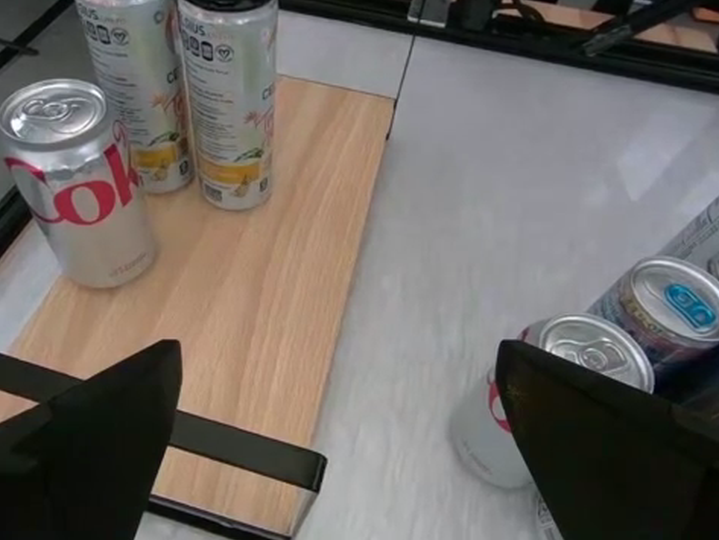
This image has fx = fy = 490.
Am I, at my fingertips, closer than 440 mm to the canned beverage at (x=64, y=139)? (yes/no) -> yes
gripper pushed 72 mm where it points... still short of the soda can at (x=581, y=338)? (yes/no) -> yes
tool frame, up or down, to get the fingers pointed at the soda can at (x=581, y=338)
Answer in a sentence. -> To aim directly at the soda can at (x=581, y=338), the end effector must shift, in its own frame, down.
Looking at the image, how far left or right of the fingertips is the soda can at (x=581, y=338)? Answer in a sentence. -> The sideways correction needed to align the end effector with the soda can at (x=581, y=338) is 137 mm to the right.
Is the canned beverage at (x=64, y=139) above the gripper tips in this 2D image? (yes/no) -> Yes.
